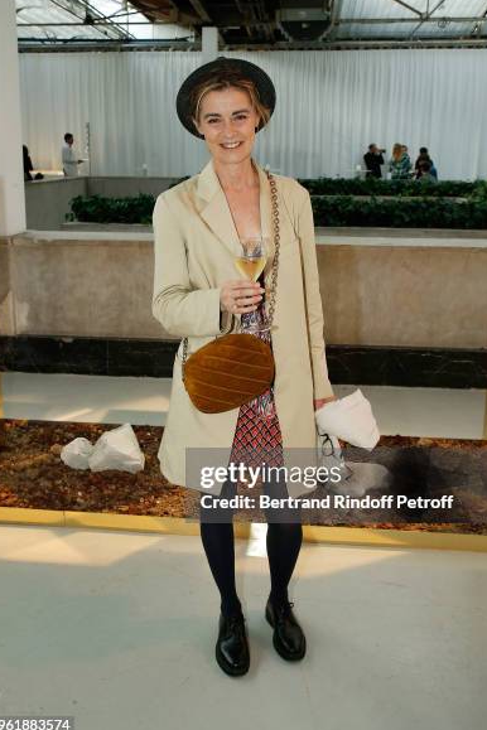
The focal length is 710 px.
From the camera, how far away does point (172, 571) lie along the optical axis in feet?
8.56

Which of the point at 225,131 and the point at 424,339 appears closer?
the point at 225,131

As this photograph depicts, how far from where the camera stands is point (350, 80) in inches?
747

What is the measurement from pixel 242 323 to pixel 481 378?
11.4ft

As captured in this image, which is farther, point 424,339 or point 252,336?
point 424,339

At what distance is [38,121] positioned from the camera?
20.2 metres

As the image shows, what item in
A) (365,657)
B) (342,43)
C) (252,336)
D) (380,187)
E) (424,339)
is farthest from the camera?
(342,43)

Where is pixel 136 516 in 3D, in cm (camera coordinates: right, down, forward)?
(-44, 62, 294)

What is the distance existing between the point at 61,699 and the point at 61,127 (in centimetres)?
2037

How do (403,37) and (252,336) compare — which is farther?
(403,37)

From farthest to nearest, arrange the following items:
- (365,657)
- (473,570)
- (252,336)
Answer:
1. (473,570)
2. (365,657)
3. (252,336)

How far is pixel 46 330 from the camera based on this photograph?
525 cm

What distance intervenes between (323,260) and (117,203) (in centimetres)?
389

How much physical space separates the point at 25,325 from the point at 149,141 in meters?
15.9

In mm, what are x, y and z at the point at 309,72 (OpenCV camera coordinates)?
(1767, -7810, 18924)

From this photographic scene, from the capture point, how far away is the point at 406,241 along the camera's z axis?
498cm

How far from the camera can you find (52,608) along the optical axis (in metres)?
2.37

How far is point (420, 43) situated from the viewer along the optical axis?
18241 mm

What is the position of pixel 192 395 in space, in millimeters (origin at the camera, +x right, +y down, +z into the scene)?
(-130, 77, 1808)

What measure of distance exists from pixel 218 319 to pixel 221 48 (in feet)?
59.0

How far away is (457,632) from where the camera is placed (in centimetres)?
228

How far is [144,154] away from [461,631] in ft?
63.7

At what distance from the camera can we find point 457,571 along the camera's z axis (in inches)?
104
